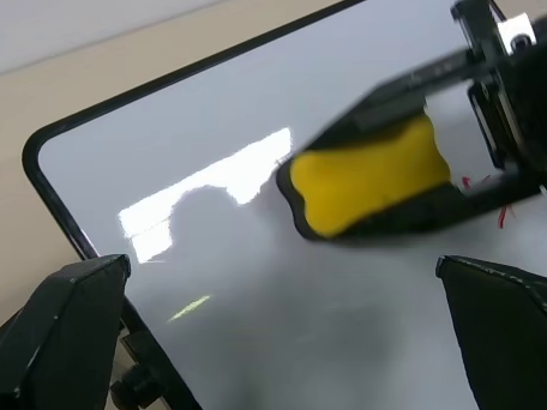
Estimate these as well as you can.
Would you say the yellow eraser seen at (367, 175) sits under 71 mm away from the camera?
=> Nope
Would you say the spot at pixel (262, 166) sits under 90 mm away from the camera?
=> Nope
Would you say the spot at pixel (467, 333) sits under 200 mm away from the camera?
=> Yep
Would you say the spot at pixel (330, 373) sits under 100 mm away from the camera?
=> Nope
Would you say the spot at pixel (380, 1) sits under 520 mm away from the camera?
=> Yep
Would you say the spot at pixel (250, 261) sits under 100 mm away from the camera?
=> Nope
